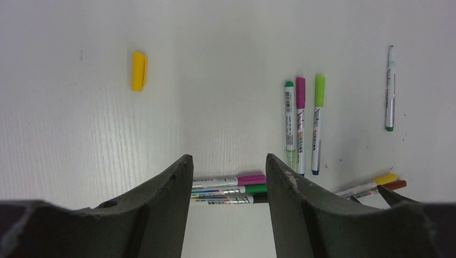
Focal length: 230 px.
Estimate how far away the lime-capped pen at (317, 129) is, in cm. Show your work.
Real size ≈ 14.1 cm
Opposite edges: (315, 175), (320, 75)
Size in pixels = √((320 − 315)² + (175 − 75)²) = 100 px
Depth = focal length × real size / size in pixels = 230 × 14.1 / 100 = 32.4 cm
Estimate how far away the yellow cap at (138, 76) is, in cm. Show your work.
Real size ≈ 4.1 cm
Opposite edges: (138, 91), (140, 53)
Size in pixels = √((140 − 138)² + (91 − 53)²) = 38 px
Depth = focal length × real size / size in pixels = 230 × 4.1 / 38 = 24.8 cm
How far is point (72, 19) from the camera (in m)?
0.235
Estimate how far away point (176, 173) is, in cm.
10.6
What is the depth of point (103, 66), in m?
0.249
